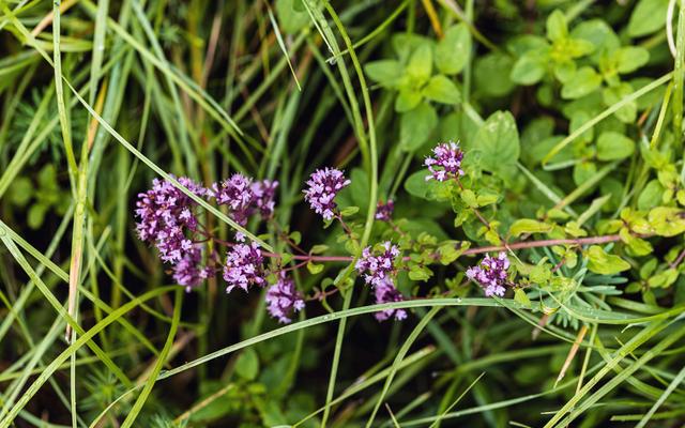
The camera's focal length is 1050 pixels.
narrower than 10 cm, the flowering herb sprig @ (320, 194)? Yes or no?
Yes.

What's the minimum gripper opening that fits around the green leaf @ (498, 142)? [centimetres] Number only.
2.2

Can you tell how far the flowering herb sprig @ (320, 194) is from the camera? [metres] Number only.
0.453

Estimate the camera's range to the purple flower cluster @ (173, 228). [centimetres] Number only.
45.7

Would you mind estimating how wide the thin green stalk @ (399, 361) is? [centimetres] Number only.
0.3

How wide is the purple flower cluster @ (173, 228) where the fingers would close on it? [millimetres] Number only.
26

